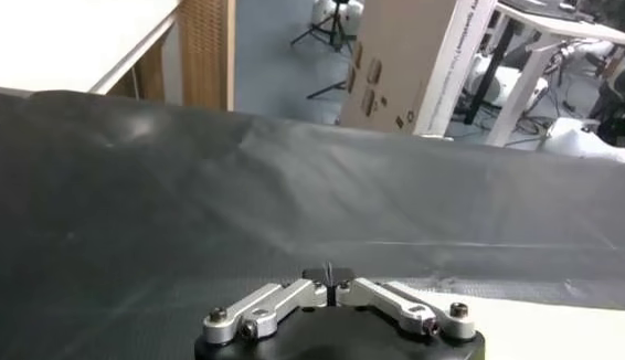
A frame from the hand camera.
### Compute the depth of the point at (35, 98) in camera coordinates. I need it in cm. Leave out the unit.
33.4

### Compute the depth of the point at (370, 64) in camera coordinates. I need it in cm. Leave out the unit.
143.9

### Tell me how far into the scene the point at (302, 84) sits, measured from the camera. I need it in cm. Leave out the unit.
243.5

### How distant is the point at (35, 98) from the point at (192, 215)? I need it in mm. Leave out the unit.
216

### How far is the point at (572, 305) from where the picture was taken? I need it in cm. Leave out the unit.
24.3

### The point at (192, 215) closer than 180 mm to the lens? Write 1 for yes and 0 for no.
0

